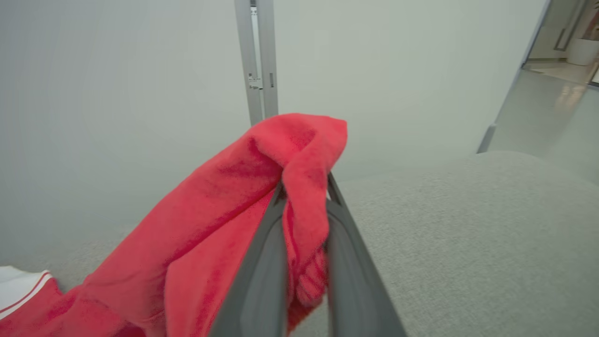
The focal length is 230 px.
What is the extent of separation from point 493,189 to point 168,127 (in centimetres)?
73.0

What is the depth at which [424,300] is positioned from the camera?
9.80 inches

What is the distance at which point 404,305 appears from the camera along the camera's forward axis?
243 millimetres

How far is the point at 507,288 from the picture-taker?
0.865ft

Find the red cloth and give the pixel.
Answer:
(225, 219)

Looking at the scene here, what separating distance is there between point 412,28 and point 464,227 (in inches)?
21.80

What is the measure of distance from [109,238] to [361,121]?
667 mm

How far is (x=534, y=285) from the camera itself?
0.267 meters

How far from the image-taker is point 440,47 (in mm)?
689

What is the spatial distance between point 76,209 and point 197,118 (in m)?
0.400

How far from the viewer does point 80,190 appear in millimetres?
550

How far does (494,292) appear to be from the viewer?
258 mm

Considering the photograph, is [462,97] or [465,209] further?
[462,97]

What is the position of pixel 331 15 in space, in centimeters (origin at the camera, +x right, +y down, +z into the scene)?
(7.6, -34.9, 54.0)

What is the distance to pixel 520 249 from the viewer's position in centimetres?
31.7

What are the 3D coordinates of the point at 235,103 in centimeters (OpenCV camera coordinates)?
(-16.1, -14.5, 57.1)

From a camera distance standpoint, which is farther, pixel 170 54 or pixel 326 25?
pixel 326 25

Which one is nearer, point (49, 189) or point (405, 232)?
point (405, 232)
